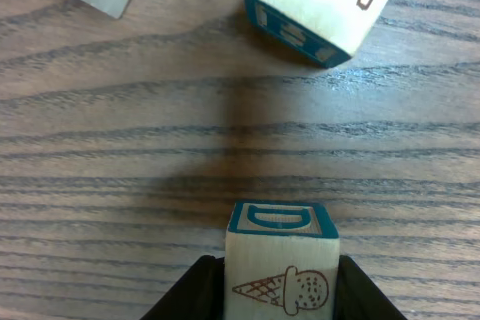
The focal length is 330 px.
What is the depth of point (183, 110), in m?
0.108
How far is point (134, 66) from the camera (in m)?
0.106
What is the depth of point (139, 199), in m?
0.114
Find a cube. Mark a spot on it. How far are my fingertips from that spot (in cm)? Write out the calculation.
Where the fingertips would meet: pixel (265, 274), depth ≈ 9.5 cm
Cube: pixel (281, 242), depth ≈ 8.2 cm
Forward = object depth - fingertip depth = 8.2 - 9.5 = -1.3 cm
Right of the fingertips ≈ 0.4 cm
Down from the fingertips ≈ -1.3 cm
Straight-line distance = sqrt(forward^2 + right^2 + down^2) = sqrt((-1.3)^2 + 0.4^2 + (-1.3)^2) = 1.9 cm
